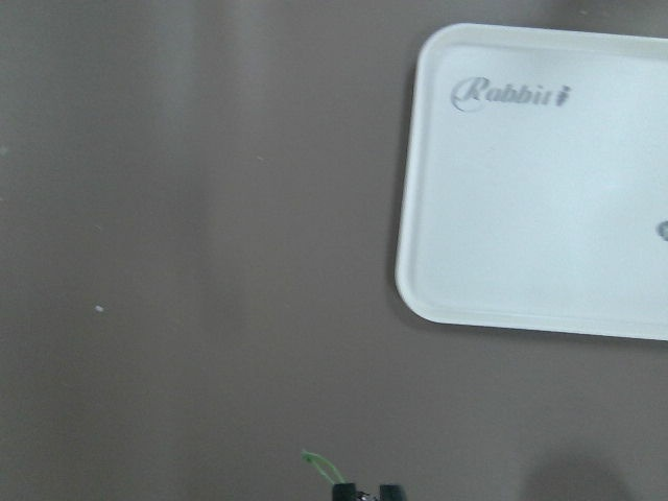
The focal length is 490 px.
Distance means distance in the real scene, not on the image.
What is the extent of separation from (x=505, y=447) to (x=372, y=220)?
0.591ft

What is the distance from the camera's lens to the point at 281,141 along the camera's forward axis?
33.9 centimetres

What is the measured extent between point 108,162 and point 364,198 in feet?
0.58

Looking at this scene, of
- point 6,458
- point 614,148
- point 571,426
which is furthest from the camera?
point 614,148

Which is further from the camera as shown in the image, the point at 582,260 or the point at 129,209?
the point at 582,260

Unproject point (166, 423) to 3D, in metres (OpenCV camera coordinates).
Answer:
(-0.109, 0.110, 0.314)

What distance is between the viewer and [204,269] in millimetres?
326

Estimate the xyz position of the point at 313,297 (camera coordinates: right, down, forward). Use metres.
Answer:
(-0.014, 0.030, 0.331)

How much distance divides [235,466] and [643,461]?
282 mm

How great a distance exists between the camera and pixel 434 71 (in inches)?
13.97

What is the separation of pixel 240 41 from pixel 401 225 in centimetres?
17.3

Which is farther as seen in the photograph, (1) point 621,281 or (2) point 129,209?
(1) point 621,281

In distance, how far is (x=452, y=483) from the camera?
1.069 feet

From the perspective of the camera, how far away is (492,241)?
1.131 ft

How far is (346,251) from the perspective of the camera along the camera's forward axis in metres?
0.34

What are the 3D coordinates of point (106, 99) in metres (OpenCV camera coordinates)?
(-0.156, -0.105, 0.332)

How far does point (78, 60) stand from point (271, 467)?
30.4 cm

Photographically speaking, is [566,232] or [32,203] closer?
[32,203]

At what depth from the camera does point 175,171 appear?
1.086 ft

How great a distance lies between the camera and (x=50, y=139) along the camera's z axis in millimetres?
325

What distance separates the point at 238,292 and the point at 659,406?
308 millimetres

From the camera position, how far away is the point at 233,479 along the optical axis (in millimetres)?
314

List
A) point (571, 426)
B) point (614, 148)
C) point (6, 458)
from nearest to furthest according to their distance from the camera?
point (6, 458) → point (571, 426) → point (614, 148)
